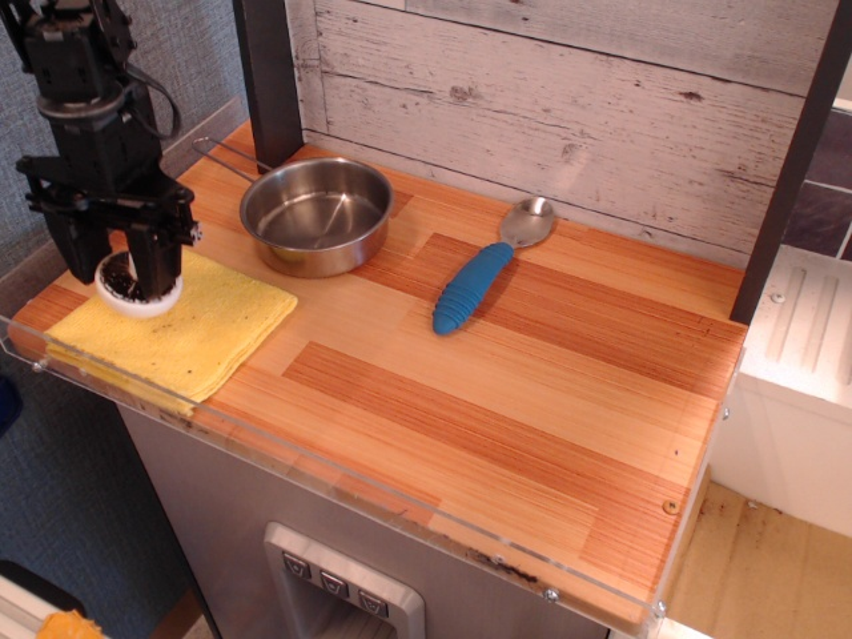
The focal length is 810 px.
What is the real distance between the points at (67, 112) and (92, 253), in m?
0.10
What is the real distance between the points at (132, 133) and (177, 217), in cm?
4.8
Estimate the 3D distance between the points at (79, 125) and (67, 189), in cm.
5.6
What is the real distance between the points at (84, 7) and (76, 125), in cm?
5.6
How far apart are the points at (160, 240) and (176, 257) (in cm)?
3.0
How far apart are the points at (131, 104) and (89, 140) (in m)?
0.03
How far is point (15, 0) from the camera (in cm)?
36.5
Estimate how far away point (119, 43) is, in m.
0.38
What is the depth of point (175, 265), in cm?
45.4
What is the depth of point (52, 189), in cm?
42.8
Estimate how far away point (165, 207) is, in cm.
41.8
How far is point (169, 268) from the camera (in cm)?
45.1
